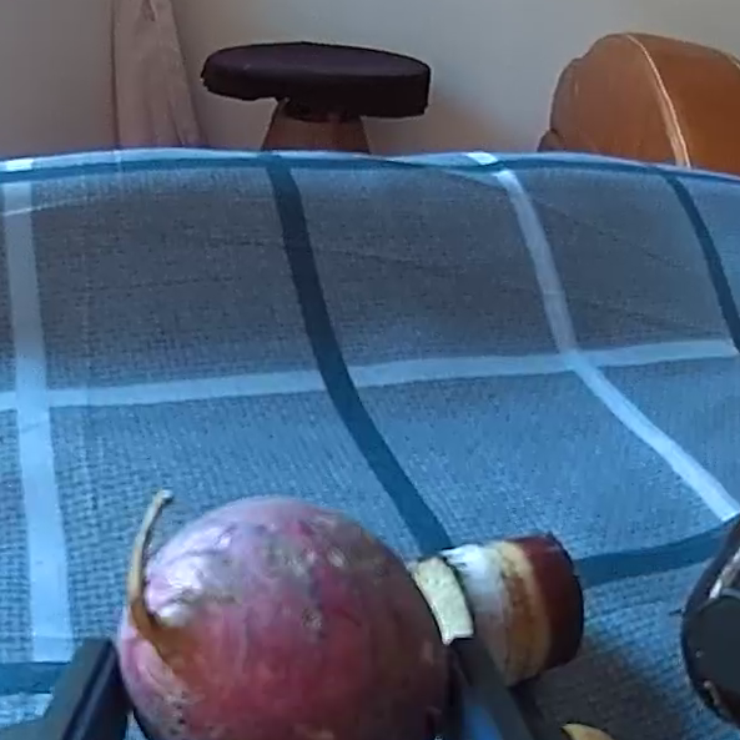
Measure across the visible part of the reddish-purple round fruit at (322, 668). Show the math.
Real span ≈ 4.6 cm
Opposite edges: (119, 637), (445, 688)
Apparent span = √((445 - 119)² + (688 - 637)²) = 330 px
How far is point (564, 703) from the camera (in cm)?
17.0
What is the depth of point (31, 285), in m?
0.261
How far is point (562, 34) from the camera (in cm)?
193.0
